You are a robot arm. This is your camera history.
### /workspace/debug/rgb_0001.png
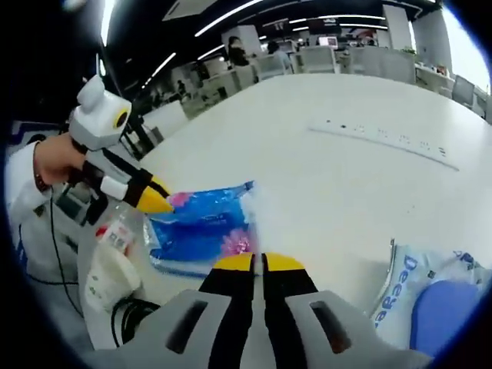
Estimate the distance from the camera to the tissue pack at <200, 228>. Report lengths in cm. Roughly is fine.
~14 centimetres
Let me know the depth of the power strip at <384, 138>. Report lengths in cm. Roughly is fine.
~19 centimetres
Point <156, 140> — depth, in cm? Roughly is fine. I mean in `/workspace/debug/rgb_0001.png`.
~160 centimetres
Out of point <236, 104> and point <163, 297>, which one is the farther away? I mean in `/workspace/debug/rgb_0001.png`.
point <236, 104>
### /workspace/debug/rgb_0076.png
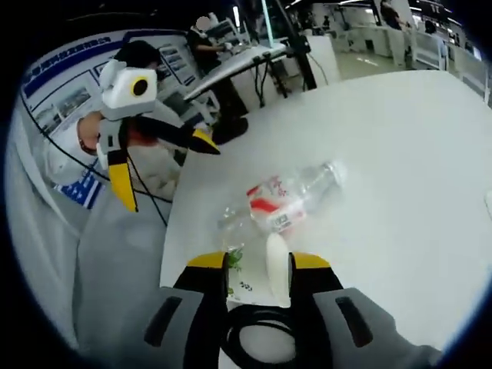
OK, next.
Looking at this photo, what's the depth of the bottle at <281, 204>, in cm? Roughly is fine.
~16 centimetres
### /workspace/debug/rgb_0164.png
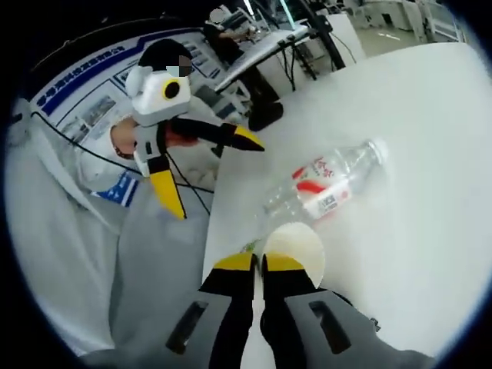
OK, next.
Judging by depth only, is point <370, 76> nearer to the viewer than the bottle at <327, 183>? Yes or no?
no
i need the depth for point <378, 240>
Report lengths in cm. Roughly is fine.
~12 centimetres
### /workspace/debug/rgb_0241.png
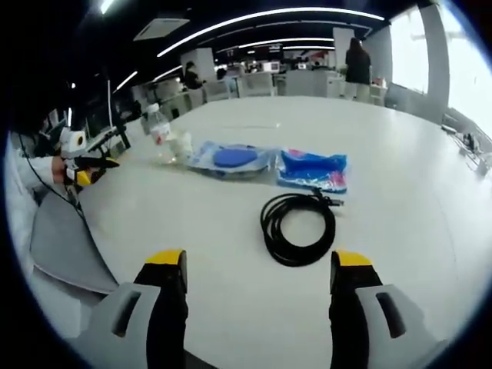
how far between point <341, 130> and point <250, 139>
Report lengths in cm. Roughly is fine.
~29 centimetres
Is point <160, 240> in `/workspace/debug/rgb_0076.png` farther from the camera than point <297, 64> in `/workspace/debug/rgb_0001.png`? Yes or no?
no
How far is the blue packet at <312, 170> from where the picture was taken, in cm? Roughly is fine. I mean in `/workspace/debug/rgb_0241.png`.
~29 centimetres
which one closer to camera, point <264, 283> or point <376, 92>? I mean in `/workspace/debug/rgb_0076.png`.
point <264, 283>
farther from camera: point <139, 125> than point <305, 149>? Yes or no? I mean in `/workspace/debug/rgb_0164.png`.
no
